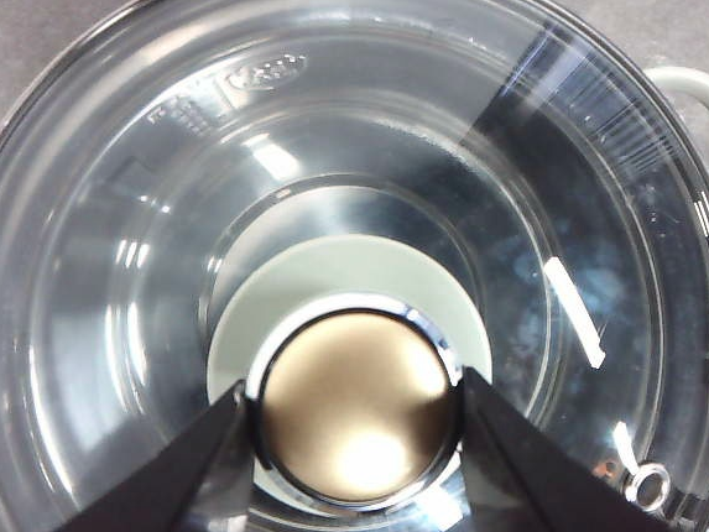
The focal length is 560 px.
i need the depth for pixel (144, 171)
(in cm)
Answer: 20.5 cm.
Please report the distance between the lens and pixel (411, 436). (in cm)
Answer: It's 11.3 cm away.
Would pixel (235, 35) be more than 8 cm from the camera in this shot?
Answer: Yes
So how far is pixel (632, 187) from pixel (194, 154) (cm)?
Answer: Looks like 16.1 cm.
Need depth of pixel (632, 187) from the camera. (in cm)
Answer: Roughly 19.2 cm.
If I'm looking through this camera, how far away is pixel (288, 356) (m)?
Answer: Somewhere near 0.114 m.
